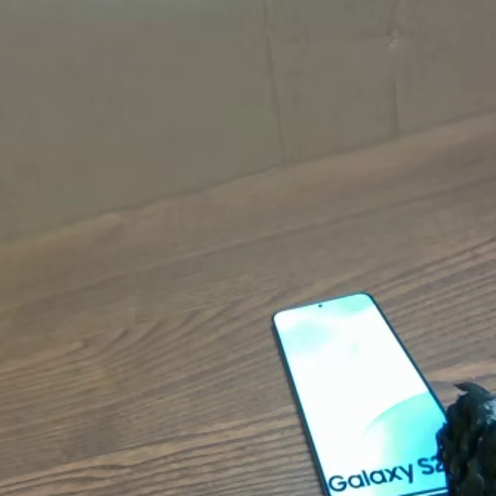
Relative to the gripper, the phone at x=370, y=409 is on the right.
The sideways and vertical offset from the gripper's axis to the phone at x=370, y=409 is 4.3 in to the right and 5.0 in down.
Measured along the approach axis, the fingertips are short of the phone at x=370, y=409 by 5.4 in.
